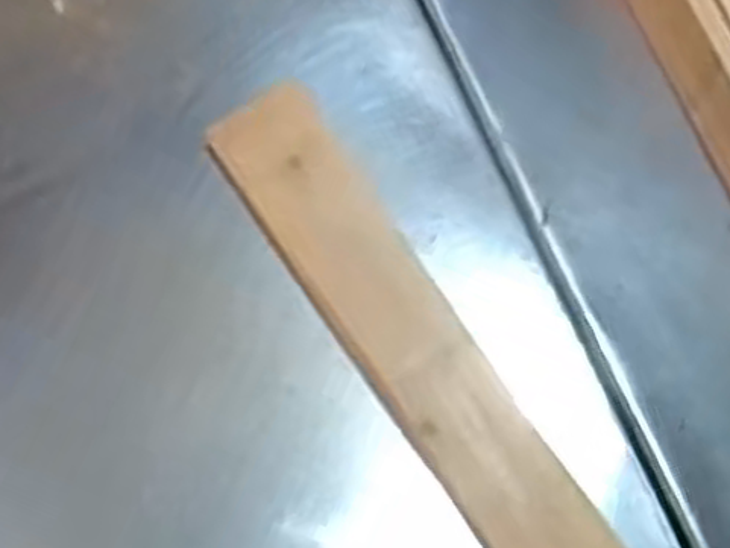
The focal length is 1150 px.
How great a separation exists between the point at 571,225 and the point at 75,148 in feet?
0.965

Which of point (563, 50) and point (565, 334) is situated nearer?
point (565, 334)

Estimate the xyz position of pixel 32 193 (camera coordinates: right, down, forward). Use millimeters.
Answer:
(-193, -46, 690)

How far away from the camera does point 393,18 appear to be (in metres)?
0.726

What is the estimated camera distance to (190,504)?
627 millimetres

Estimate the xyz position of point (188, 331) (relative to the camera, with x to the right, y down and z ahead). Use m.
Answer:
(-0.099, 0.033, 0.655)

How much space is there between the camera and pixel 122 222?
2.227 ft

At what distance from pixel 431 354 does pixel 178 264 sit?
0.156 metres

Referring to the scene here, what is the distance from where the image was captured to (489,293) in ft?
2.143

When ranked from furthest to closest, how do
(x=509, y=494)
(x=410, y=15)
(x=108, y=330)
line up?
(x=410, y=15), (x=108, y=330), (x=509, y=494)

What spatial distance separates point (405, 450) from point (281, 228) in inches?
5.82

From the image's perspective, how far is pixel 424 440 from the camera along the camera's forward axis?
0.614m

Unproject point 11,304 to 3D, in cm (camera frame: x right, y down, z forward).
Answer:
(-20.0, 1.8, 66.6)

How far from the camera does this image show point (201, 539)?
2.037ft

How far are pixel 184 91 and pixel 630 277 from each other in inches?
11.19

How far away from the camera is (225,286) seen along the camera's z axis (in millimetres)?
659

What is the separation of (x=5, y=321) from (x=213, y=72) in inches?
7.50

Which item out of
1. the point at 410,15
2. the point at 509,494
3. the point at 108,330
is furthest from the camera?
the point at 410,15

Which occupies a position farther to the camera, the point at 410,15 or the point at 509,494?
the point at 410,15

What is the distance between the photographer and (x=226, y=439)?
2.080 ft

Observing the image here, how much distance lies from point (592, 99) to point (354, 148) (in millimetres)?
146

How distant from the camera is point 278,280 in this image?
657 millimetres
